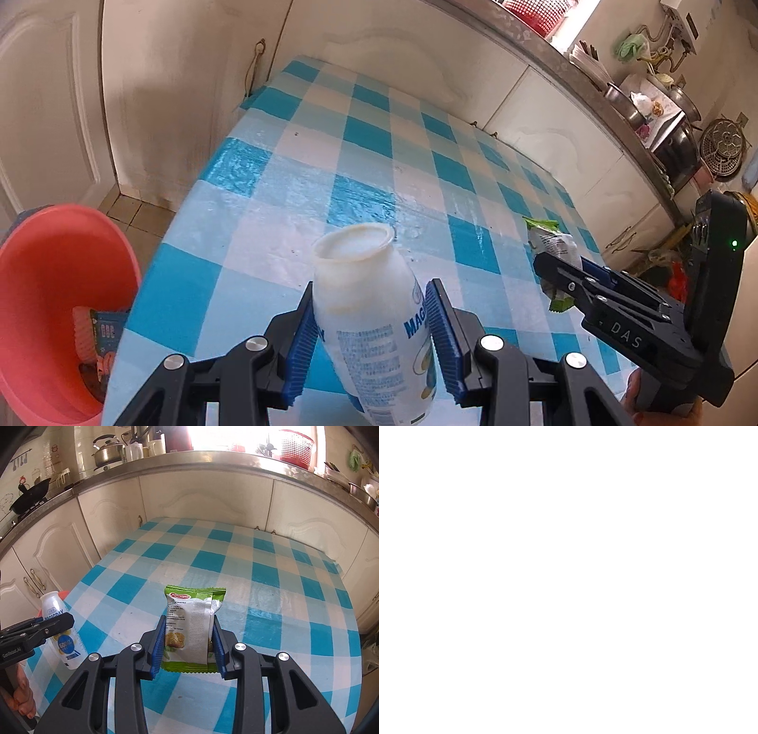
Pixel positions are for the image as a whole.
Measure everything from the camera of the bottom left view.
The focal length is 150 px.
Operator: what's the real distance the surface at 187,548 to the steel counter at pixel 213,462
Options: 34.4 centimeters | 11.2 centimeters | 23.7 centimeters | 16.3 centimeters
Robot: 23.7 centimeters
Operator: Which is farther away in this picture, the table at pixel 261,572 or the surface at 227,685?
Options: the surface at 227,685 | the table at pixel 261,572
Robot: the table at pixel 261,572
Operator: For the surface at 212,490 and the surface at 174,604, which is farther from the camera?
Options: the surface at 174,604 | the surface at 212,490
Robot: the surface at 212,490
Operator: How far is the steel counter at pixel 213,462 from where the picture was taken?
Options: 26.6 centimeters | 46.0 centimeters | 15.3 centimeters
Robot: 26.6 centimeters
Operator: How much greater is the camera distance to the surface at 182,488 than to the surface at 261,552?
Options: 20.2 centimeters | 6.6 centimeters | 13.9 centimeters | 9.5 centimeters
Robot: 6.6 centimeters
